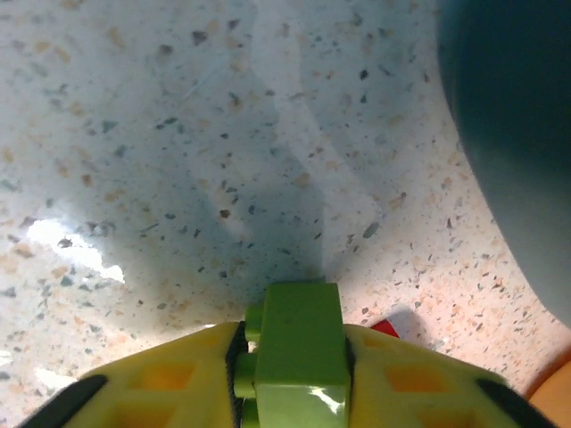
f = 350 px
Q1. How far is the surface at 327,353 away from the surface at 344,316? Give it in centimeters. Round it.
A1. 4 cm.

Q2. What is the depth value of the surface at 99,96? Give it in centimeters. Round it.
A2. 7 cm.

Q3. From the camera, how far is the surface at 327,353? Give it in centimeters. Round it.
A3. 7 cm.

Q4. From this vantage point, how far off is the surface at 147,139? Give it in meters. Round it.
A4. 0.07 m.

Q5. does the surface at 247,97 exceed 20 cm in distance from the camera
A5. No.

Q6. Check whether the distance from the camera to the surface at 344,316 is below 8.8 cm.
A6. No.

